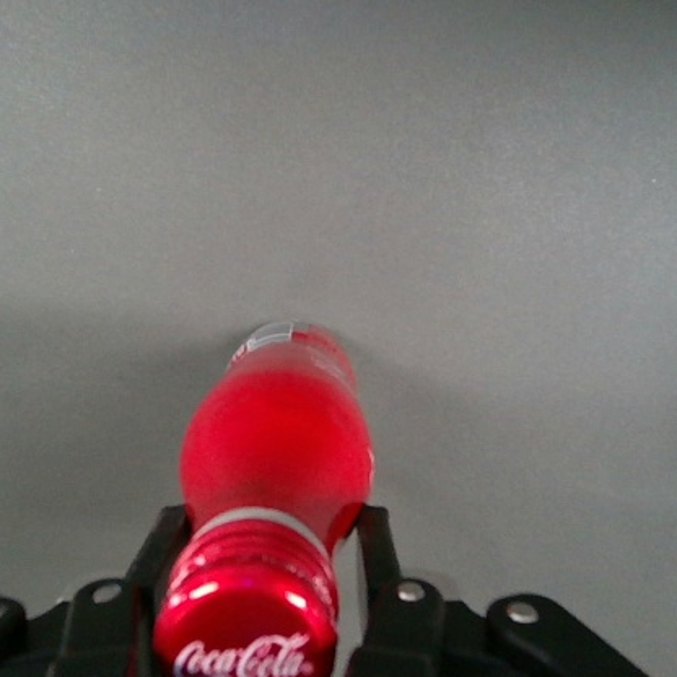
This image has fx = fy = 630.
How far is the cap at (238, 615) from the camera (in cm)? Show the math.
Actual span: about 2.9 cm
Edges: (158, 615), (336, 615)
Span in pixels = 336 - 158 = 178 px
Distance = focal length * actual span / span in pixels = 630 * 2.9 / 178 = 10.3 cm
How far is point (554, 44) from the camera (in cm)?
25.8
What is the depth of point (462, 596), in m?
0.292
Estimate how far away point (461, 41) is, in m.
0.257
